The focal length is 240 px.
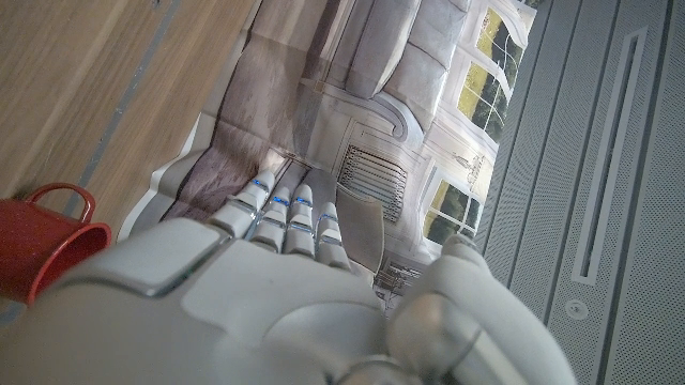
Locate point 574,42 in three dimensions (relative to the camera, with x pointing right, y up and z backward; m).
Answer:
(1.456, 0.890, -1.463)

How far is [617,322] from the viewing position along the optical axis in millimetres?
894

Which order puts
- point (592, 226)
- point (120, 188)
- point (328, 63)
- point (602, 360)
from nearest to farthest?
1. point (120, 188)
2. point (328, 63)
3. point (602, 360)
4. point (592, 226)

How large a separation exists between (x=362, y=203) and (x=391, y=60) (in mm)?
363

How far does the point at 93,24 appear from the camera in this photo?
254 millimetres

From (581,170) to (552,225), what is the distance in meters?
0.283

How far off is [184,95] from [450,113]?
2.204 ft

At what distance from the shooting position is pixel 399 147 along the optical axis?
626 millimetres

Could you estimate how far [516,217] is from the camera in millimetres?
1366

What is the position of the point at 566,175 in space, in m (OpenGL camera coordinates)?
(1.183, 0.106, -1.226)

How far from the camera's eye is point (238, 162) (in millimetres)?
614

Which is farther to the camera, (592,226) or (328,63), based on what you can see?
(592,226)

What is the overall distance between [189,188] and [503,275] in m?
1.517

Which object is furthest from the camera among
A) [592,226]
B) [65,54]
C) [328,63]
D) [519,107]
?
[519,107]

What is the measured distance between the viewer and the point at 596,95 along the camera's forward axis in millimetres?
1241

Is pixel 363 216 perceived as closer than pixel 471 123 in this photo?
Yes

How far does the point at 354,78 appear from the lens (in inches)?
24.42

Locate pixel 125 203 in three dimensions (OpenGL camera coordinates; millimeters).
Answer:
(-399, -10, -445)

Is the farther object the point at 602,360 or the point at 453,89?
the point at 602,360

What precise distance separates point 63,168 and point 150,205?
21.6cm

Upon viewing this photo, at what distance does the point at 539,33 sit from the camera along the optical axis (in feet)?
5.601

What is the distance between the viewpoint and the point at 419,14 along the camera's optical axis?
673 millimetres

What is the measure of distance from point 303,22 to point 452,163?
551mm
